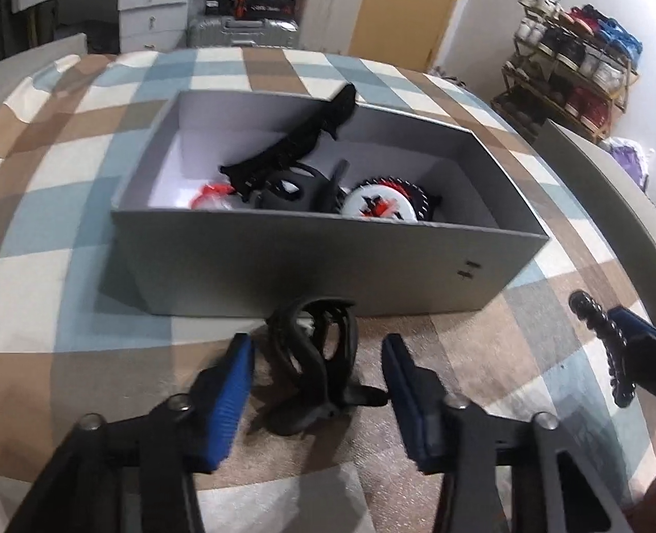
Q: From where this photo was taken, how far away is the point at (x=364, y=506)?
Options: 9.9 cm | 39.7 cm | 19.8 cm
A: 9.9 cm
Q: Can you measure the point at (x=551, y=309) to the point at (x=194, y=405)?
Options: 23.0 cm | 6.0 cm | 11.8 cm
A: 23.0 cm
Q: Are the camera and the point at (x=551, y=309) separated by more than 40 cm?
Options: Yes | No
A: No
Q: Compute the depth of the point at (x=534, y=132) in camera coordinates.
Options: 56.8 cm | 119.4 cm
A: 119.4 cm
